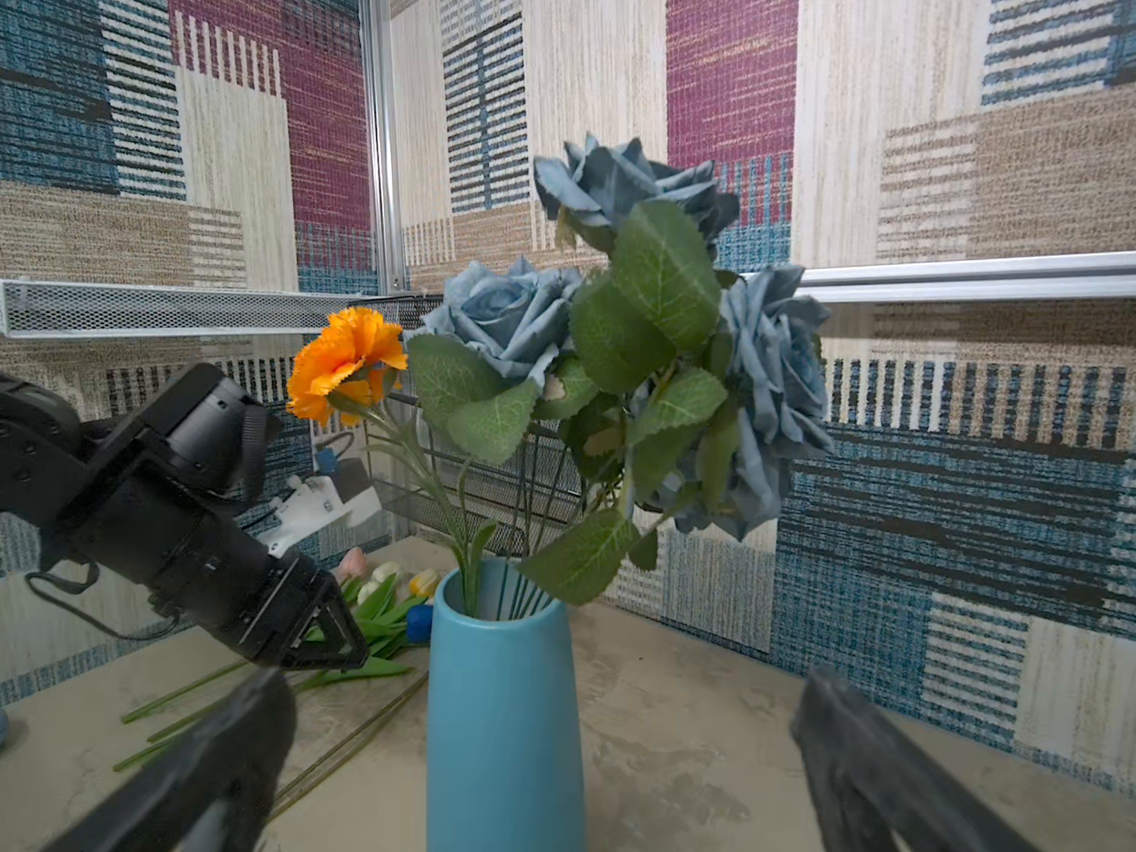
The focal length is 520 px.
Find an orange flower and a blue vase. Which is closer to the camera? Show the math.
Orange flower: at (358, 344), depth ≈ 32.5 cm
Blue vase: at (502, 696), depth ≈ 25.3 cm
Comparison: 25.3 < 32.5
Answer: blue vase
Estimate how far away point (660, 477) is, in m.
0.189
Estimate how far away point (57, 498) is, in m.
0.270
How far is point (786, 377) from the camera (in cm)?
19.5
